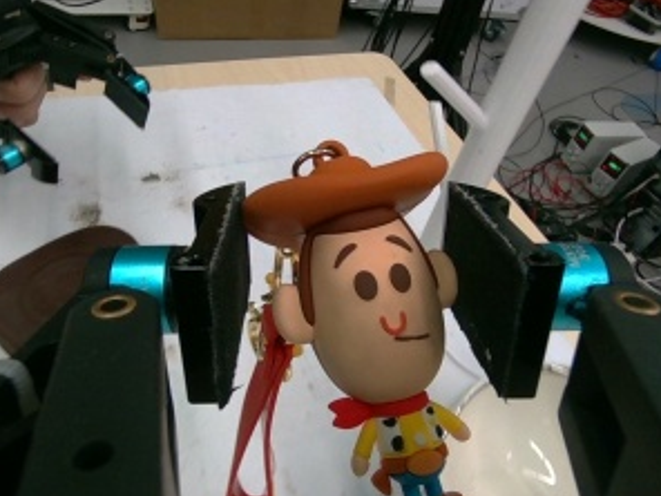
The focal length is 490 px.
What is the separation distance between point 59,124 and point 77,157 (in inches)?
2.21

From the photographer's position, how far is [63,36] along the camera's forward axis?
321mm

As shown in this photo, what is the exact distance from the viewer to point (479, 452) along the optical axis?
0.876 feet

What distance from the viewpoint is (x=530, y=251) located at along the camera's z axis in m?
0.084

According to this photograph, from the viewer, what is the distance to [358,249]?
96 mm

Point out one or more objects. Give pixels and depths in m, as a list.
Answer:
- cowboy-doll keychain [371, 318]: 0.093 m
- side peg [452, 90]: 0.203 m

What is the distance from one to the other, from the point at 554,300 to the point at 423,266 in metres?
0.026

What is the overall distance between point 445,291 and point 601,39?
302.6cm

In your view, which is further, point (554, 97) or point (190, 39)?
point (554, 97)

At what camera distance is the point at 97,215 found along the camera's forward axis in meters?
0.394

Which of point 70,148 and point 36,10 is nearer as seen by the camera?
point 36,10

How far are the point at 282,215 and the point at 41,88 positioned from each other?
0.331m

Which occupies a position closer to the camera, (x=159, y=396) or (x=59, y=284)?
(x=159, y=396)

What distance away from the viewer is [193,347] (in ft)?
0.277

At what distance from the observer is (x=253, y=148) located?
0.483 metres

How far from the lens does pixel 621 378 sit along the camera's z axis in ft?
0.209

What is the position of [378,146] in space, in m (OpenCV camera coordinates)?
(0.050, -0.108, 0.519)

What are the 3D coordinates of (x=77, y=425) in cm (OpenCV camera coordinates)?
(-2.8, 1.9, 5.1)
